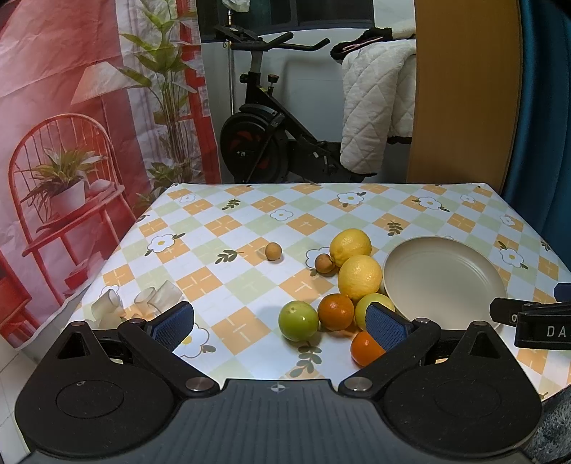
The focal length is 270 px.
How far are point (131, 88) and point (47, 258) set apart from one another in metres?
0.665

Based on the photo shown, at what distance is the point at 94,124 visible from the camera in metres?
0.685

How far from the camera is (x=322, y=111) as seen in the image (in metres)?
1.392

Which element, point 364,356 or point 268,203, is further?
point 268,203

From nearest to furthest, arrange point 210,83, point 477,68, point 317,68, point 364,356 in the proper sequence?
point 364,356 → point 477,68 → point 317,68 → point 210,83

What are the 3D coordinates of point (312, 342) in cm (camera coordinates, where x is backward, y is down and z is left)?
(-29.3, 12.7, -3.2)

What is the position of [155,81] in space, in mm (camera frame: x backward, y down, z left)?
(-827, -579, 492)

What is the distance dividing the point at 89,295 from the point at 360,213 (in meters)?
0.522

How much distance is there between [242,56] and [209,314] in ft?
5.362

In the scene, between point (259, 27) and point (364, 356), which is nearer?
point (364, 356)

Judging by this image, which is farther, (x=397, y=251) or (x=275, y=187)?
(x=275, y=187)

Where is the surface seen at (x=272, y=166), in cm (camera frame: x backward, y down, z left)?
(-140.6, -34.9, 6.8)

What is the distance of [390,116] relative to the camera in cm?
81.4

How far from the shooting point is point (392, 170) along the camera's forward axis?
1.203 m

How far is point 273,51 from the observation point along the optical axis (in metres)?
1.311

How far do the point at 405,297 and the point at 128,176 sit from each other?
97.0cm

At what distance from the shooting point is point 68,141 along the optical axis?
62.1 cm

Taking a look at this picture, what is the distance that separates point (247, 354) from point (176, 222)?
1.128 feet

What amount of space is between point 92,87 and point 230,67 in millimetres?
1038

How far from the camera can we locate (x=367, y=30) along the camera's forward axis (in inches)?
32.73

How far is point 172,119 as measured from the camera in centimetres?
95.9

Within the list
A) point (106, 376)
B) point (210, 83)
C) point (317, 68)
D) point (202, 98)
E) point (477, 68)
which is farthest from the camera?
point (210, 83)

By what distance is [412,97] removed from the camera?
777 millimetres
